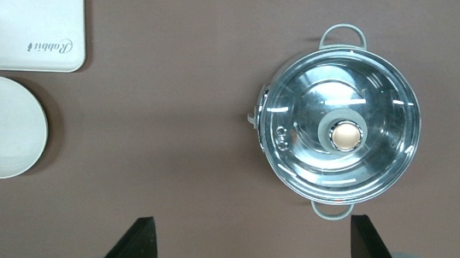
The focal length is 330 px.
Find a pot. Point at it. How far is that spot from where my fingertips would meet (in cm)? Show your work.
Where the fingertips would meet: at (253, 221), depth: about 16.4 cm
Pot: at (339, 136), depth: about 44.8 cm
Ahead = object depth - fingertip depth = 44.8 - 16.4 = 28.4 cm
Right of the fingertips: about 9.7 cm
Down from the fingertips: about -1.2 cm
Straight-line distance = sqrt(ahead^2 + right^2 + down^2) = sqrt(28.4^2 + 9.7^2 + (-1.2)^2) = 30.0 cm
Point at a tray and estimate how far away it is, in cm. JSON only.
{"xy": [38, 10], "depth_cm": 61.4}
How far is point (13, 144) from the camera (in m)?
0.638
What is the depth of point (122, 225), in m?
0.663
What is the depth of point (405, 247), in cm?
65.4
